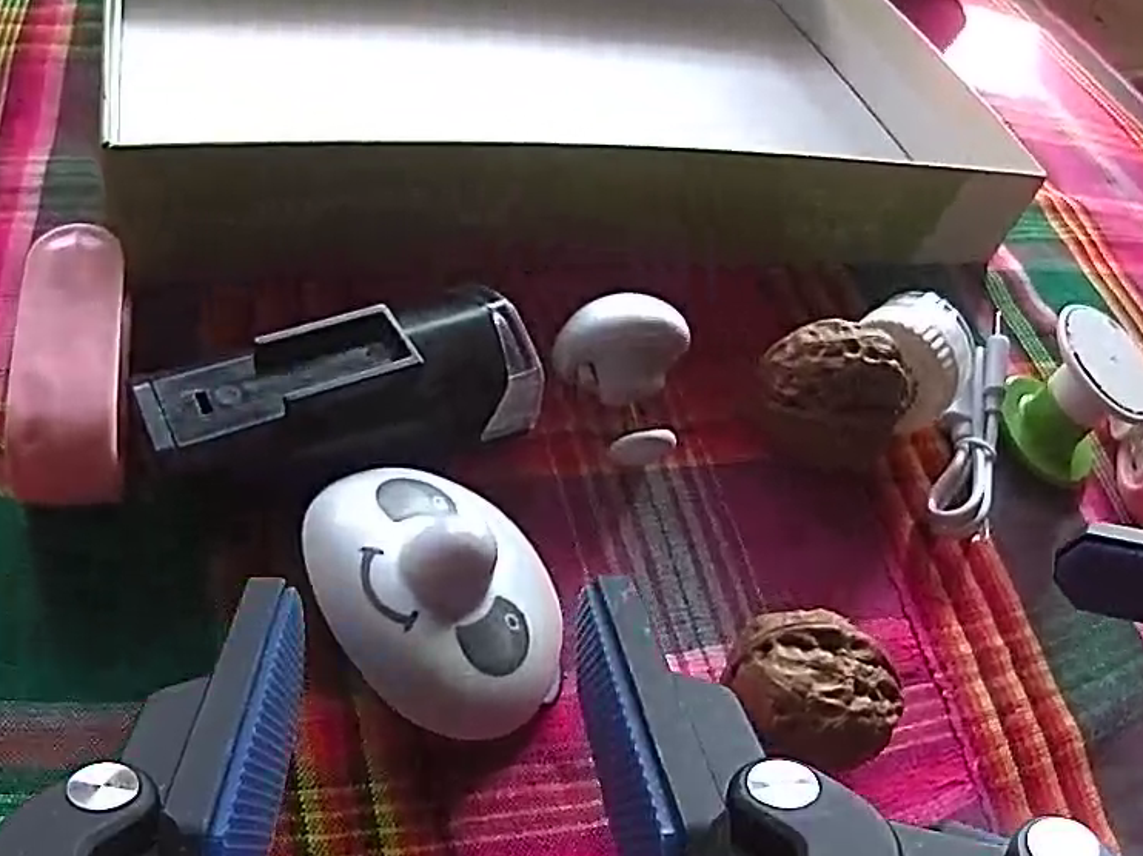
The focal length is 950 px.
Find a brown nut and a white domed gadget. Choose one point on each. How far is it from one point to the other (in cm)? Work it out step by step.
Brown nut: at (817, 688), depth ≈ 12.4 cm
White domed gadget: at (432, 591), depth ≈ 12.6 cm
Difference across the image ≈ 5.8 cm
Depth difference = 12.6 - 12.4 = 0.2 cm
Total distance = √(difference across the image² + depth difference²) = √(5.8² + 0.2²) = 5.8 cm
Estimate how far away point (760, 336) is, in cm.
20.6
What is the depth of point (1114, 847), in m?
0.13
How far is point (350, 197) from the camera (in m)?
0.17
